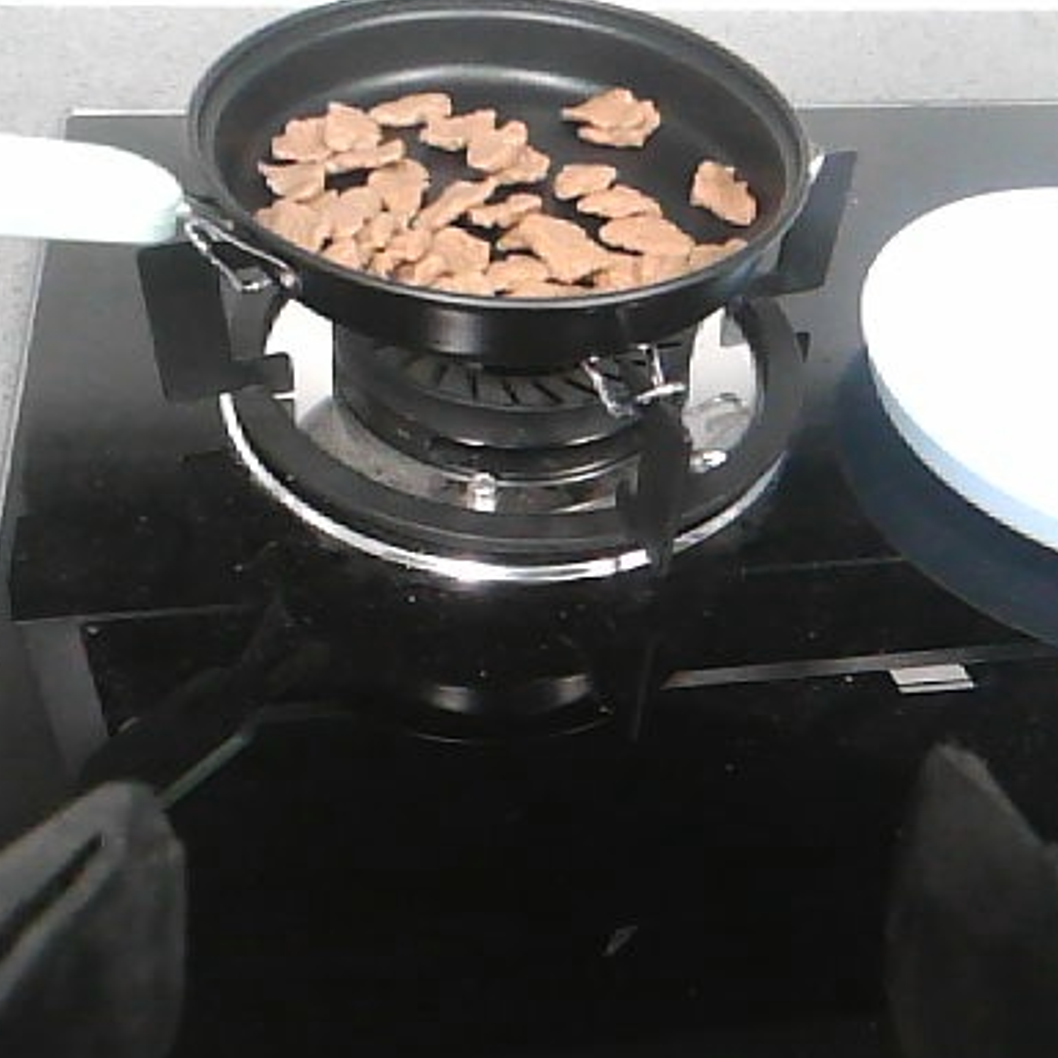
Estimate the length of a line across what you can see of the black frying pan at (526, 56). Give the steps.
Physical size ≈ 15.9 cm
Opposite edges: (191, 133), (795, 219)
Size in pixels = √((795 − 191)² + (219 − 133)²) = 610 px
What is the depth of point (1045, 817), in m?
0.329
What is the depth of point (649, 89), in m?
0.412
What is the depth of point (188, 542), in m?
0.372
